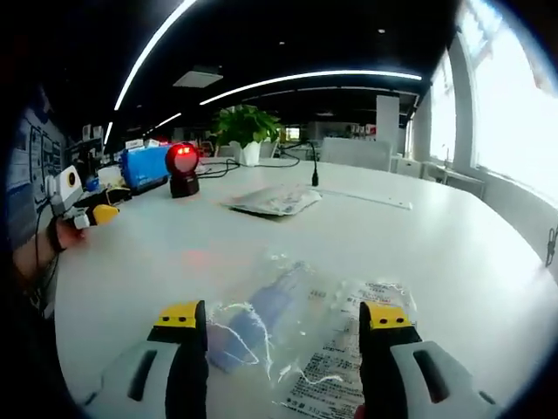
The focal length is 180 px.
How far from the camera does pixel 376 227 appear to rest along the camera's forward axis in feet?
0.90

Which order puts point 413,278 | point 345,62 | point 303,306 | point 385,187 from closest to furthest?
point 303,306 → point 413,278 → point 385,187 → point 345,62

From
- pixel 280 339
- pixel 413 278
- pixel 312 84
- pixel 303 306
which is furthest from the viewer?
pixel 312 84

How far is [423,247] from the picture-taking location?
21.4cm

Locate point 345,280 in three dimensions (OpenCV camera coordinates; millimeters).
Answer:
(54, 63, 166)

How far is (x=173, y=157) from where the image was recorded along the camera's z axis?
0.37 metres

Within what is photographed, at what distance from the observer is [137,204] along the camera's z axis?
372 millimetres

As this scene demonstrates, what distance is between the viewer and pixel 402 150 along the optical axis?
4723 mm

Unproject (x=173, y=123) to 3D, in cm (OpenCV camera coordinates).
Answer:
(-393.3, -310.6, 477.8)

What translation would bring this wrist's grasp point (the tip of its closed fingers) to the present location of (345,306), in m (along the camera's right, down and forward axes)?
(0.035, 0.020, 0.007)

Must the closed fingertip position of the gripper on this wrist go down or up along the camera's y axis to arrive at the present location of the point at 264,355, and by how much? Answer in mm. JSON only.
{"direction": "down", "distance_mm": 37}

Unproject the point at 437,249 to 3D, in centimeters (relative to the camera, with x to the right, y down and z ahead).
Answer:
(21.6, 5.0, 20.5)

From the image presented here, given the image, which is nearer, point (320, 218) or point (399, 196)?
point (320, 218)

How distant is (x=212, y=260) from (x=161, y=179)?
0.57 m

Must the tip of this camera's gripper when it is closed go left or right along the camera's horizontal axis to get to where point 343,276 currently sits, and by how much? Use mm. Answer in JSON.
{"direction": "right", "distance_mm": 42}

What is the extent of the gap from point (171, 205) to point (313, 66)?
416.7 centimetres

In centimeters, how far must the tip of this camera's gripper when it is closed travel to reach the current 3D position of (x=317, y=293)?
3.0

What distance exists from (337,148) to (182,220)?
102.9 cm

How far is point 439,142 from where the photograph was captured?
2.30 m

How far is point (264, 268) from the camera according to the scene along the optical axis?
7.26 inches

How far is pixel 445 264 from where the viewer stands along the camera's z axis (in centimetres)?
17.2

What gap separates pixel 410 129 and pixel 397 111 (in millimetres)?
864

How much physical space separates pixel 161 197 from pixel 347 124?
19.304 ft

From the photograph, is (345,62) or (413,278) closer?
(413,278)

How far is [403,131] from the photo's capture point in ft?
15.02

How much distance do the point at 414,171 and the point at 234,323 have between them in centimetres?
293.0
